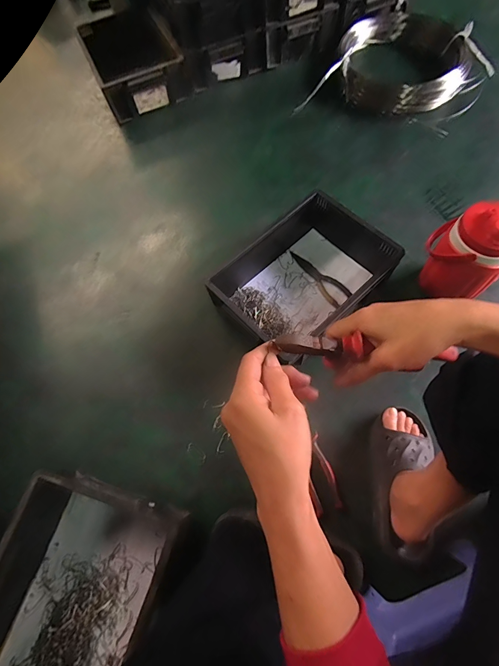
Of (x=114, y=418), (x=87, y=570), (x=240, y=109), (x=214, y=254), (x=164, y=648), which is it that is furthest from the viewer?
(x=240, y=109)

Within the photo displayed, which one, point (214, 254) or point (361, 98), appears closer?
point (214, 254)

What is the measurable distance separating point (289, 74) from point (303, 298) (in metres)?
0.831

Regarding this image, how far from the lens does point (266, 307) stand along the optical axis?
742 mm

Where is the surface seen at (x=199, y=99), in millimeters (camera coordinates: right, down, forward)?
(-156, -732, 1069)

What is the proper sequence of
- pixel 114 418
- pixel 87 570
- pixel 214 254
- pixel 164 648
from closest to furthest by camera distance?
pixel 164 648, pixel 87 570, pixel 114 418, pixel 214 254

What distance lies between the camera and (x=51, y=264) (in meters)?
0.837

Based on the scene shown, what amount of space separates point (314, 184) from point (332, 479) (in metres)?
0.682

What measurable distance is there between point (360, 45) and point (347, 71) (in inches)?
6.52

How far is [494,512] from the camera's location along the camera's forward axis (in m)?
0.376

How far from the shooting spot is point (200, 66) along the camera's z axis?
101.0 centimetres

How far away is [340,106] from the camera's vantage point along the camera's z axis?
3.162 ft

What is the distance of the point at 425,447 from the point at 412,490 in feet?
0.351

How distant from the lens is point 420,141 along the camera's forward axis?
89.9 centimetres

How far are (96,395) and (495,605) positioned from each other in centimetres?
70.9

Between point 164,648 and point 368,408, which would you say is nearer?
point 164,648

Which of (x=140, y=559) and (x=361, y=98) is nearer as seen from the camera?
(x=140, y=559)

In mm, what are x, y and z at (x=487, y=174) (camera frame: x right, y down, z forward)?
(627, -416, 869)

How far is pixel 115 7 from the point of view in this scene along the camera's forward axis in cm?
114.5

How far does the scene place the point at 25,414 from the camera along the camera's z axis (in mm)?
705

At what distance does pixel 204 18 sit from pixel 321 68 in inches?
16.52

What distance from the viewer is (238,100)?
1106mm

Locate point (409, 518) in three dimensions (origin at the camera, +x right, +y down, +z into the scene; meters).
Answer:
(0.243, 0.281, 0.496)
